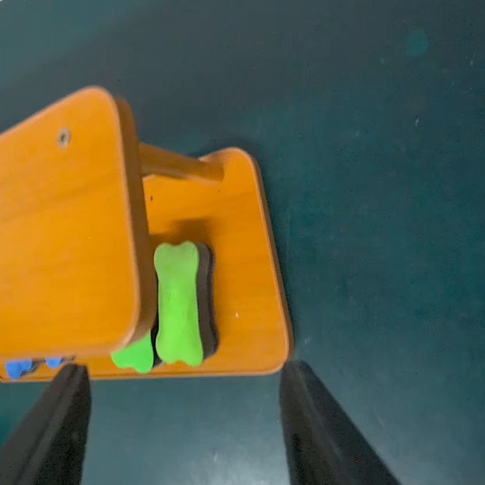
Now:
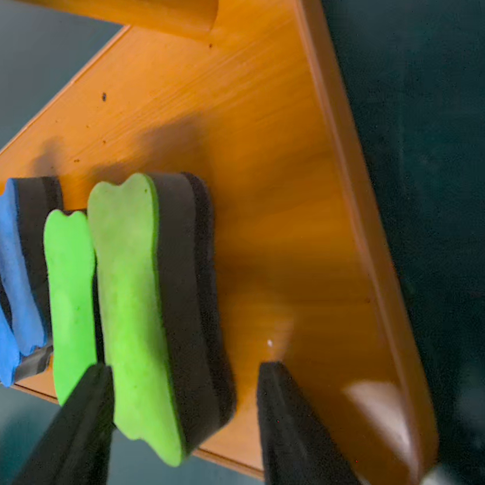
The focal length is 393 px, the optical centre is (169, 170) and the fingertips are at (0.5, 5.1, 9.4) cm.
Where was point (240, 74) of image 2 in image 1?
[225, 209]
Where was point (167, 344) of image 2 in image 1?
[198, 316]
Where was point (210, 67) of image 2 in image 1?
[211, 202]
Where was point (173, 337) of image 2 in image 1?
[200, 314]
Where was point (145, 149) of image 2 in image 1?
[176, 229]
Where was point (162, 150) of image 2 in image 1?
[186, 232]
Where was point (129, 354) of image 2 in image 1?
[174, 320]
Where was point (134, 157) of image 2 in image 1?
[170, 232]
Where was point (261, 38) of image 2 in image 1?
[237, 197]
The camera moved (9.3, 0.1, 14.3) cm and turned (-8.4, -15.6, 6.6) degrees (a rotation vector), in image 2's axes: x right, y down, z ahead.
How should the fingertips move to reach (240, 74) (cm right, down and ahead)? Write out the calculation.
Match in image 1: (225, 209)
Lens distortion: small
With the camera's turn undone = (225, 209) rotated by (8.4, 15.6, -6.6) degrees = (342, 138)
Disparity in x = 342 - 240 = 102 px
Pixels from centre = 342 - 169 = 173 px
Depth = (focal length × move right - pixels from centre × move ahead) / disparity = (393 × 9.3 - 173 × 14.3) / 102 = (3654.9 - 2473.9) / 102 = 1181 / 102 = 11.6 cm
Right of the camera ≈ 2.1 cm
Down from the camera ≈ -2.6 cm
Offset = (right, down, depth) - fingertips = (2.1, -2.6, 11.6) - (0.5, 5.1, 9.4) = (1.6, -7.7, 2.2) cm
Would the fingertips close on that exact spot? no
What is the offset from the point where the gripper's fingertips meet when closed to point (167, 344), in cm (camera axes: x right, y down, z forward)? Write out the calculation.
Match in image 1: (198, 316)
Lens distortion: small
With the camera's turn undone = (198, 316) rotated by (8.4, 15.6, -6.6) degrees = (321, 250)
Disparity in x = 321 - 167 = 154 px
Pixels from centre = 321 - 169 = 152 px
Depth = (focal length × move right - pixels from centre × move ahead) / disparity = (393 × 9.3 - 152 × 14.3) / 154 = (3654.9 - 2173.6) / 154 = 1481.3 / 154 = 9.6 cm
Right of the camera ≈ 0.0 cm
Down from the camera ≈ 4.0 cm
Offset = (right, down, depth) - fingertips = (0.0, 4.0, 9.6) - (0.5, 5.1, 9.4) = (-0.5, -1.1, 0.2) cm
Would the fingertips close on that exact spot? maybe
